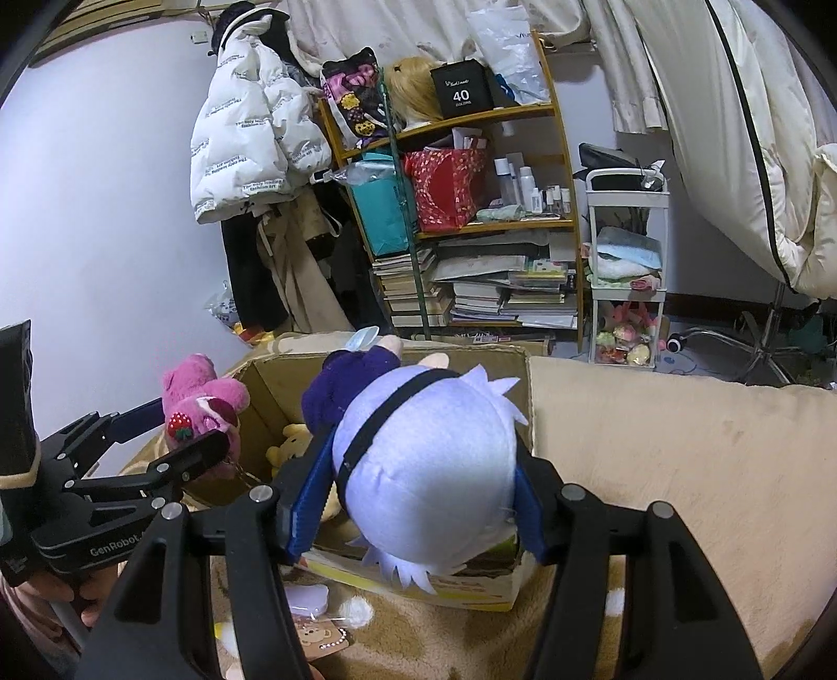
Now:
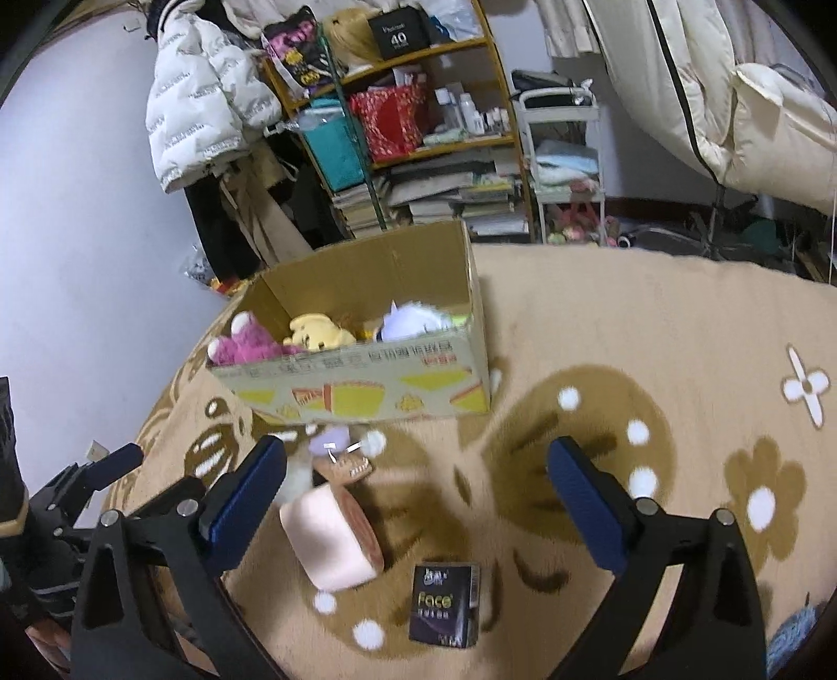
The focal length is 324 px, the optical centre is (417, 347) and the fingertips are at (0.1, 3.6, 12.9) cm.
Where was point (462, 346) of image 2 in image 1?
[496, 587]
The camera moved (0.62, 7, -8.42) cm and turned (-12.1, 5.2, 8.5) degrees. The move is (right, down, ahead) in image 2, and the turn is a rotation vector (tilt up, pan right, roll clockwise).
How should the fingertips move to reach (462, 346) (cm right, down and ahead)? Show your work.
In image 1: (496, 587)
Lens distortion: too large to triangulate
Estimated depth ~ 20.9 cm
Right of the camera = (x - centre x) * depth / focal length = (462 - 417) * 20.9 / 324 = 2.9 cm
Down from the camera = (y - centre y) * depth / focal length = (346 - 347) * 20.9 / 324 = -0.1 cm
Offset = (right, down, depth) - fingertips = (2.9, -0.1, 20.9) - (0.1, 3.6, 12.9) = (2.8, -3.7, 8.0) cm
Between the fingers? no
